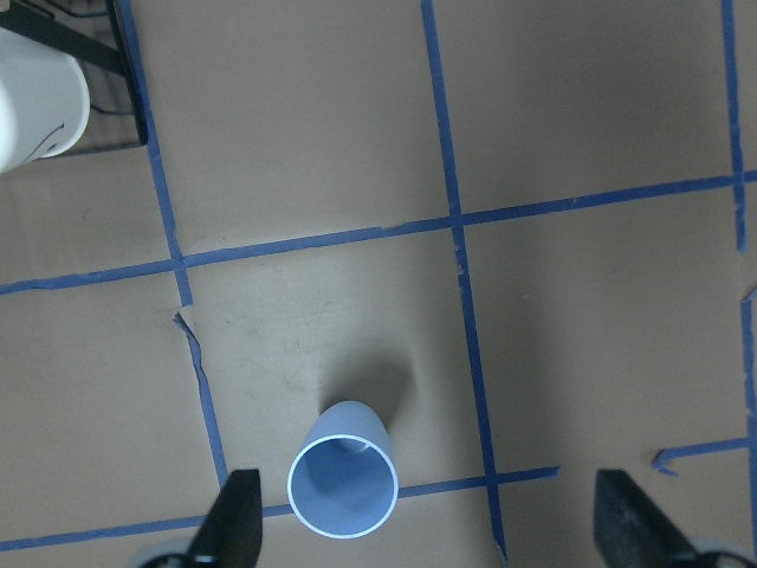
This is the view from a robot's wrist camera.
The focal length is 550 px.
1. Before grasping the cup seen at 343,484, should you move the gripper right? Answer in JSON.
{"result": false}
2. How far forward is the cup seen at 343,484, measured from the fingertips along where the gripper points? Answer in inches. Answer in JSON.
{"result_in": 10.8}
